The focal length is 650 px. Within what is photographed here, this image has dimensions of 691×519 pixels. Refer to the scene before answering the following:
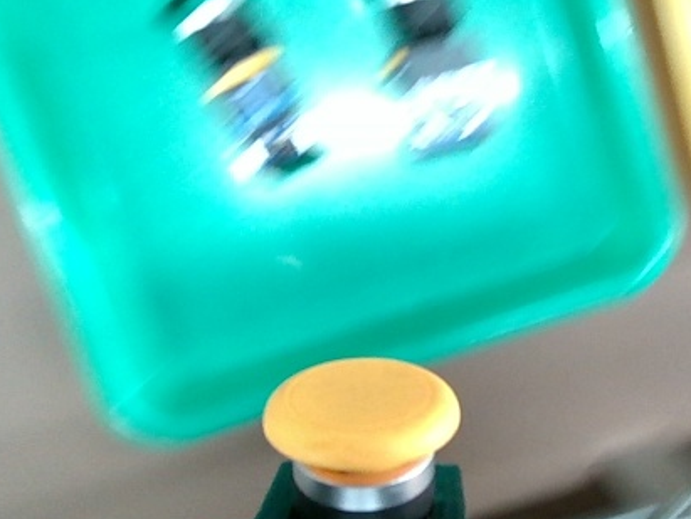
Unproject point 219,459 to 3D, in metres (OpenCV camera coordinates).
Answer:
(-0.057, 0.092, 0.304)

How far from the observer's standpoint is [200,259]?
0.965ft

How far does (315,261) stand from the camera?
0.959ft

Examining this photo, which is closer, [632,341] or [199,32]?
[199,32]

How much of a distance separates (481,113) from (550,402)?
13.6 cm

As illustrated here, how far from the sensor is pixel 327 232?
0.291 metres

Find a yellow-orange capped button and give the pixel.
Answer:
(360, 415)

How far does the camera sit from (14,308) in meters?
0.300

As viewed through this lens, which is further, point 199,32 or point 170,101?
point 170,101

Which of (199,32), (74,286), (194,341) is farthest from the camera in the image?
(194,341)

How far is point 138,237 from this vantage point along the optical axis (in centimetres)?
29.4

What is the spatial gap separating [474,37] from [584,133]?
63 millimetres

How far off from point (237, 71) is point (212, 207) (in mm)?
64

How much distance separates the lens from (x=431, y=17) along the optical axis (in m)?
0.254

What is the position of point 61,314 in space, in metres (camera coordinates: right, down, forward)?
(-0.124, 0.025, 0.300)

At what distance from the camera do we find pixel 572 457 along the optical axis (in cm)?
29.6

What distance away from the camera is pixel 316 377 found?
13.6 centimetres

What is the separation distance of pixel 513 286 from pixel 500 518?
0.369ft
